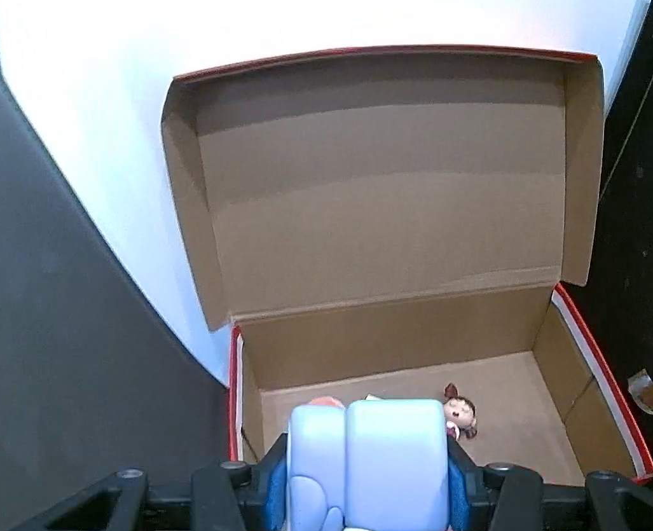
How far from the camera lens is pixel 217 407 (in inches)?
16.96

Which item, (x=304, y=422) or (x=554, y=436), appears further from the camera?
(x=554, y=436)

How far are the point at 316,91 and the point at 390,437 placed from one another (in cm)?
28.1

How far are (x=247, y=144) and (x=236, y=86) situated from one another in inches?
1.83

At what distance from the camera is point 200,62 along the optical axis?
1.045ft

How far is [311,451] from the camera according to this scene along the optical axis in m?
0.118

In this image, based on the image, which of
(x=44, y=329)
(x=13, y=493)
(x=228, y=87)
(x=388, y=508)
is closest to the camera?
(x=388, y=508)

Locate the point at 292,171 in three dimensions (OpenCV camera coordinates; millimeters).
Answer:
(-27, -73, 361)

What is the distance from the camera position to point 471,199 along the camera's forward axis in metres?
0.375

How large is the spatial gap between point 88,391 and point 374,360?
0.933ft

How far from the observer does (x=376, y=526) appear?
109 mm

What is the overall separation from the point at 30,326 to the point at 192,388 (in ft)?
0.653

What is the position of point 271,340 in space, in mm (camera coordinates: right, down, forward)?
(-51, 68, 428)

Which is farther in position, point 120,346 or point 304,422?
point 120,346

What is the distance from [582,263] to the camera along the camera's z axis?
373 millimetres

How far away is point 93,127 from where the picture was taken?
1.107ft

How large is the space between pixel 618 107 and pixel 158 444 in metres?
0.463

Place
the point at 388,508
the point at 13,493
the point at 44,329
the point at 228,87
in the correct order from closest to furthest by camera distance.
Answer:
the point at 388,508
the point at 13,493
the point at 44,329
the point at 228,87

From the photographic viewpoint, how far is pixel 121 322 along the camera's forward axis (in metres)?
0.318

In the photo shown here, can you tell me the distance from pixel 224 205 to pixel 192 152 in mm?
50

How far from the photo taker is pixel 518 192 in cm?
37.3

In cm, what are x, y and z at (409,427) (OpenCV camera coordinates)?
(2.1, 4.2, 11.8)

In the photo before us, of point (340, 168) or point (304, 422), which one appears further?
point (340, 168)
